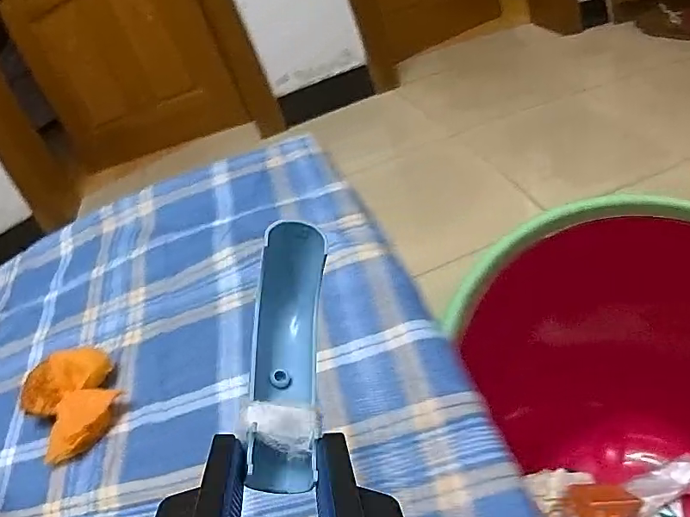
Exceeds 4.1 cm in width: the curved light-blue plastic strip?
No
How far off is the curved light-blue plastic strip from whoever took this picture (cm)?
Roughly 14.2 cm
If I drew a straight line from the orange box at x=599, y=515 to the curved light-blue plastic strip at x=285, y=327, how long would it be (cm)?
Roughly 31.0 cm
